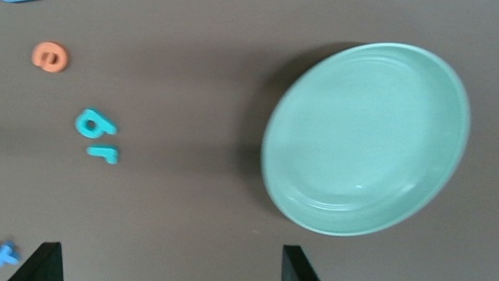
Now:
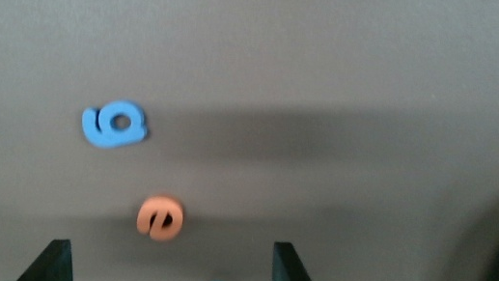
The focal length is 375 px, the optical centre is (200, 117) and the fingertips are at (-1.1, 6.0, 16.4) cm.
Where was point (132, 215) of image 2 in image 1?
[27, 52]
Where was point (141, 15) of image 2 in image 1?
out of view
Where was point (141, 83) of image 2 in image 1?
out of view
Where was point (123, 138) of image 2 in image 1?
out of view
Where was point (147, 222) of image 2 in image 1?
[39, 58]
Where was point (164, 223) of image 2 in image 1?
[53, 60]
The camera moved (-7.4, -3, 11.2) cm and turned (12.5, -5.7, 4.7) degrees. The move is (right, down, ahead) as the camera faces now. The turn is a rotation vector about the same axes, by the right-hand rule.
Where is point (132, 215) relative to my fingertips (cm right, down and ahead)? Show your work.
Same point in image 1: (27, 52)
Lens distortion: small
Corrected for the turn = (27, 52) rotated by (-12.5, 5.7, -4.7) degrees = (71, 148)
Shift in y = 148 - 215 = -67 px
Pixels from centre = 148 - 117 = 31 px
Depth = (focal length * move down - pixels from centre * move ahead) / shift = (375 * (-3) - 31 * 11.2) / (-67) = (-1125 - 347.2) / (-67) = -1472.2 / (-67) = 22.0 cm
Right of the camera = (x - centre x) * depth / focal length = (132 - 200) * 22.0 / 375 = -4.0 cm
Down from the camera = (y - centre y) * depth / focal length = (215 - 117) * 22.0 / 375 = 5.7 cm
From the fingertips = (right, down, depth) - fingertips = (-4.0, 5.7, 22.0) - (-1.1, 6.0, 16.4) = (-2.9, -0.3, 5.6) cm
Would closing now pinch that exact spot? no
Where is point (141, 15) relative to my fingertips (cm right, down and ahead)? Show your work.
Same point in image 1: out of view, so can't triangulate
Depth by eye ~ 20.7 cm
Right of the camera = (x - centre x) * depth / focal length = (141 - 200) * 20.7 / 375 = -3.3 cm
Down from the camera = (y - centre y) * depth / focal length = (15 - 117) * 20.7 / 375 = -5.6 cm
From the fingertips = (right, down, depth) - fingertips = (-3.3, -5.6, 20.7) - (-1.1, 6.0, 16.4) = (-2.2, -11.6, 4.3) cm
Would closing now pinch that exact spot? no
